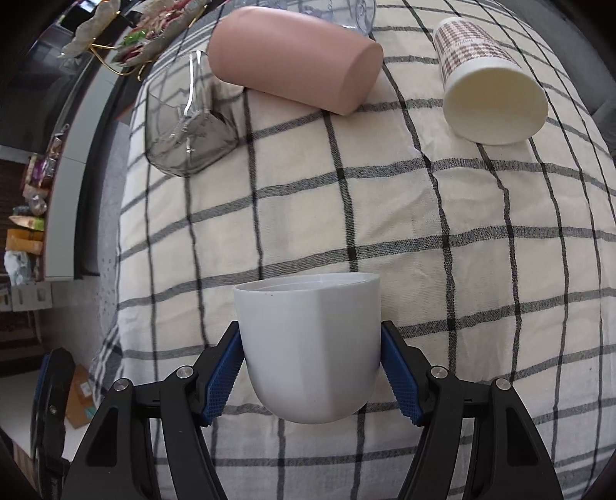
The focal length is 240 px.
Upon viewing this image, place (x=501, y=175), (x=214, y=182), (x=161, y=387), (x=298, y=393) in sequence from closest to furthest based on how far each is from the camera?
(x=161, y=387), (x=298, y=393), (x=501, y=175), (x=214, y=182)

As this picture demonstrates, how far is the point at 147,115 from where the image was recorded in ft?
0.401

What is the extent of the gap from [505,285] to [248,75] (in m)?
0.218

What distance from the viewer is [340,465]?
0.443ft

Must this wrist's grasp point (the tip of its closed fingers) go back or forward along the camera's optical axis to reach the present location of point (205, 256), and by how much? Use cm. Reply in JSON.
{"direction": "forward", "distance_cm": 3.5}

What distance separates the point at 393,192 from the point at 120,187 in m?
0.289

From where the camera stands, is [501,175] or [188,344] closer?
[501,175]

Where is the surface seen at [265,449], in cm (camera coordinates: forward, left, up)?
(14.3, 3.7, -14.6)

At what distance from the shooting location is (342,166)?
0.462 ft

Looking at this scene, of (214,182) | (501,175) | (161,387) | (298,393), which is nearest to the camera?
(161,387)

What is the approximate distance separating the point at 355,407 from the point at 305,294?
2.33 inches

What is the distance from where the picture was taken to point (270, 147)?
152 millimetres

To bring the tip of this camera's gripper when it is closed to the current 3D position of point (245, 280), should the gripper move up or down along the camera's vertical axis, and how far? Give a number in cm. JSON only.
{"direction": "up", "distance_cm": 2.6}

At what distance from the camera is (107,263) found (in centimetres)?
20.6

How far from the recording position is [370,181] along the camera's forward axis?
0.448 feet

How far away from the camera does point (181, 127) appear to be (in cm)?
11.4

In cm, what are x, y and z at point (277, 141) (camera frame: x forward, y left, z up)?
(15.1, 2.4, 8.8)

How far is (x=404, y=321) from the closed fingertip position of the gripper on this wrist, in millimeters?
54

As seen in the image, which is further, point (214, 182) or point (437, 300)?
point (214, 182)

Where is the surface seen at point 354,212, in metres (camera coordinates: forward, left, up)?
(0.139, -0.026, 0.031)

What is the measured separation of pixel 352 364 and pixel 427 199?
0.104m

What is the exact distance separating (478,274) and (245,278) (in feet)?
0.495

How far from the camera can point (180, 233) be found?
0.557ft

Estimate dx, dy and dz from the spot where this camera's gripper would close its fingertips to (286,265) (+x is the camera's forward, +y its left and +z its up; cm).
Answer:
(1.9, 1.7, 3.6)

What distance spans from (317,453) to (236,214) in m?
0.189

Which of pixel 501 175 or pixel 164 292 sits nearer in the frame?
pixel 501 175

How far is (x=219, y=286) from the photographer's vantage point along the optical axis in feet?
0.526
